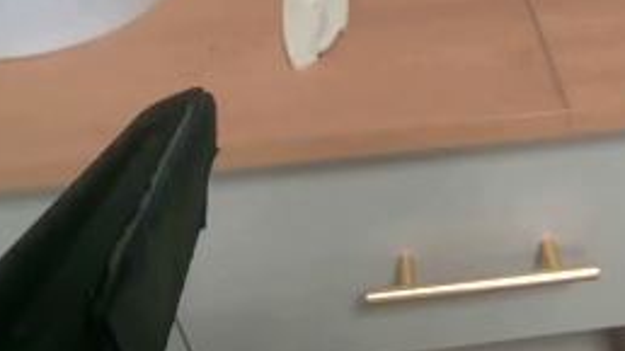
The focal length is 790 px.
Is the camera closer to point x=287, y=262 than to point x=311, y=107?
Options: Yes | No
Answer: No
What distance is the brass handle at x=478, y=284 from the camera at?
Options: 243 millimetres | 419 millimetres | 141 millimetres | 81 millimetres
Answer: 419 millimetres
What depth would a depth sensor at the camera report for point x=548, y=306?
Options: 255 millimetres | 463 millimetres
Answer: 463 millimetres
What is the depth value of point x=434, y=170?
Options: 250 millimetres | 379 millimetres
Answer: 379 millimetres
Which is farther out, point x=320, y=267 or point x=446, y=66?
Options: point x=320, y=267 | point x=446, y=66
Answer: point x=320, y=267
